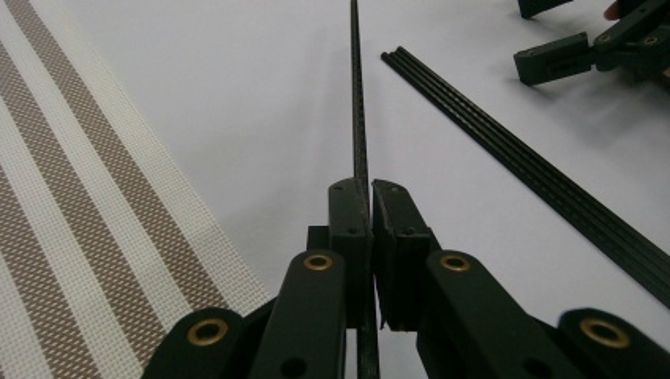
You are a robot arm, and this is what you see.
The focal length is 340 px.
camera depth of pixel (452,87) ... 21.6 centimetres
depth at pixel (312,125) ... 18.7 centimetres
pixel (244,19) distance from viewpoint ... 22.4 centimetres
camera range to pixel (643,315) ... 15.9 centimetres
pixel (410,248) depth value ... 7.7 centimetres
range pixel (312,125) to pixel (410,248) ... 12.4 centimetres
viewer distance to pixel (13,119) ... 16.1 centimetres
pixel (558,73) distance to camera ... 21.7 centimetres
